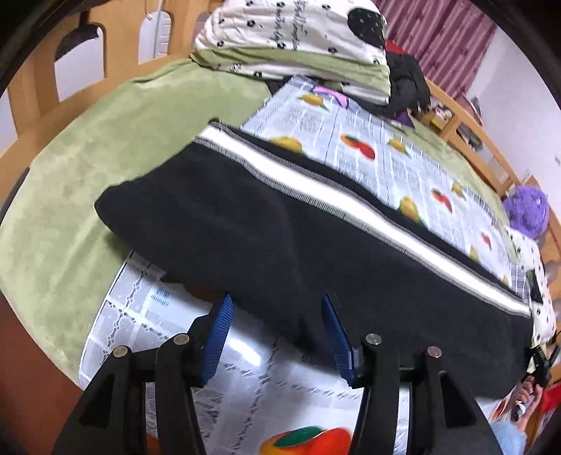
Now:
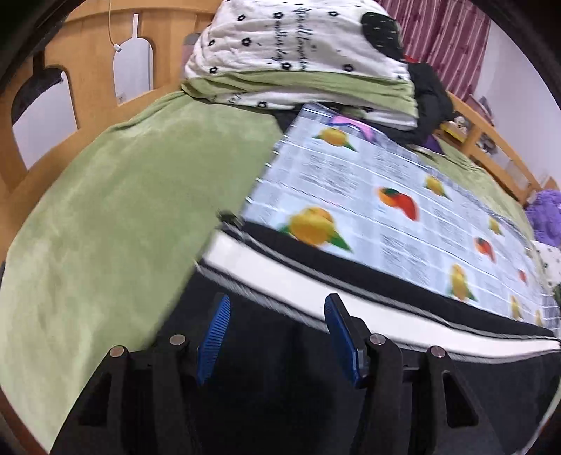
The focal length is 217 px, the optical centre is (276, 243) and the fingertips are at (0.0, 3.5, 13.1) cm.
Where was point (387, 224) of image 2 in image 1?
[345, 155]
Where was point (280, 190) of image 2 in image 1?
[265, 123]
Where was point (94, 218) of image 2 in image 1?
[124, 130]
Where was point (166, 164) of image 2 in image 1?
[180, 104]
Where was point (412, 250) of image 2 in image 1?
[365, 174]
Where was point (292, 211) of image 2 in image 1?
[271, 136]
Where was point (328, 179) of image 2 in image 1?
[302, 123]
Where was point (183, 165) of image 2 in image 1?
[194, 106]
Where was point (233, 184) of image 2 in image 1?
[230, 120]
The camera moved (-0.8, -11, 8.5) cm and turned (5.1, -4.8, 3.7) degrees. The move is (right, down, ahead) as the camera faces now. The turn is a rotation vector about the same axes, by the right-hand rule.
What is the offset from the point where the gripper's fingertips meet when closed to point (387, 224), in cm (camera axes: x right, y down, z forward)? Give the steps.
In image 1: (345, 155)
Lens distortion: too large to triangulate
Estimated depth ≈ 26.9 cm
Right of the camera ≈ 15.2 cm
Down from the camera ≈ -2.7 cm
From the fingertips = (right, down, depth) − fingertips = (15.2, -2.7, 26.9) − (0.0, 3.5, 13.1) = (15.2, -6.2, 13.8) cm
Between the fingers? no
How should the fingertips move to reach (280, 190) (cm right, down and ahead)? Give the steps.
In image 1: (265, 123)
Lens distortion: too large to triangulate
Estimated depth ≈ 27.0 cm
Right of the camera ≈ 0.5 cm
Down from the camera ≈ -6.8 cm
From the fingertips = (right, down, depth) − fingertips = (0.5, -6.8, 27.0) − (0.0, 3.5, 13.1) = (0.5, -10.3, 13.9) cm
Between the fingers? no
